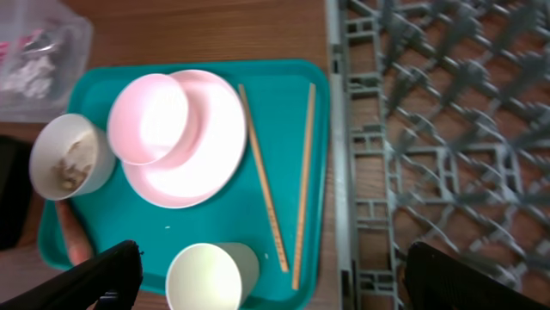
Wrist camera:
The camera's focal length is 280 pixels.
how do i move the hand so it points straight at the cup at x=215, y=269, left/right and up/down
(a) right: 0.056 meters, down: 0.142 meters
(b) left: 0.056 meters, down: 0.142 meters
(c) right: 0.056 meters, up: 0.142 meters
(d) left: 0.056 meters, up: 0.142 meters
b
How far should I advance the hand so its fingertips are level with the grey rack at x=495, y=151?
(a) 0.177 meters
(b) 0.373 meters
a
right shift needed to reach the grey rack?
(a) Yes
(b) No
a
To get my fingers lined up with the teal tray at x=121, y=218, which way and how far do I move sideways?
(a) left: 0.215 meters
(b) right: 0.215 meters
a
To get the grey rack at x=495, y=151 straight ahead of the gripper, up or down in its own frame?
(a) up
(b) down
b
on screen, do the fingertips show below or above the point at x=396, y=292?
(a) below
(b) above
b
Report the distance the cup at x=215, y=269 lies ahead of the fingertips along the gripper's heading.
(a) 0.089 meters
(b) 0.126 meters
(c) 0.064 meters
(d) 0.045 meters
b
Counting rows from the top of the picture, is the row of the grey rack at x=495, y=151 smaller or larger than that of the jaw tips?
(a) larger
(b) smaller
b
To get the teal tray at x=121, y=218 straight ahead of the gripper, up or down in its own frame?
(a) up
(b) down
b
